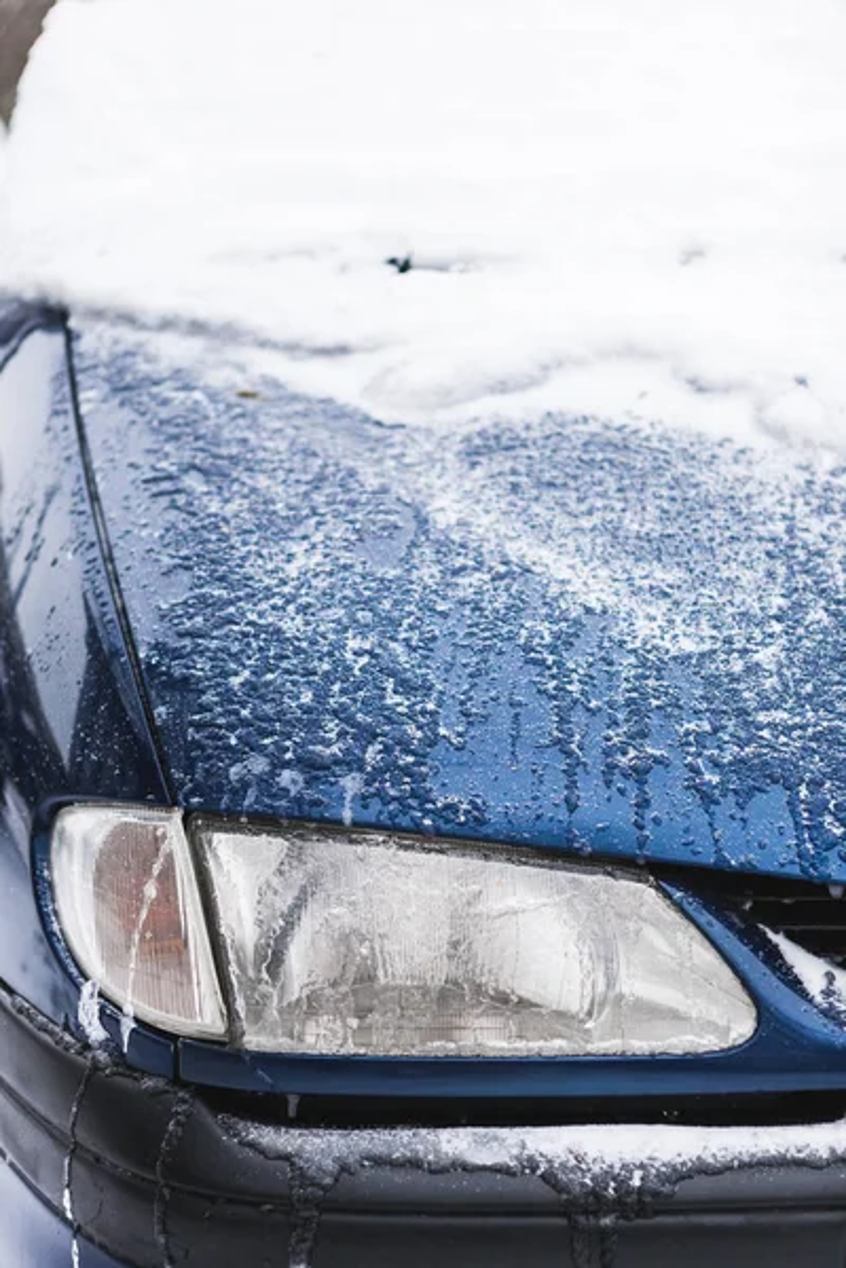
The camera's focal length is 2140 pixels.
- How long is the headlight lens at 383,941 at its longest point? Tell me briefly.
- About 51 cm.
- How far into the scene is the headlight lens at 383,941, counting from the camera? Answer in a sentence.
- It's about 156 cm away.
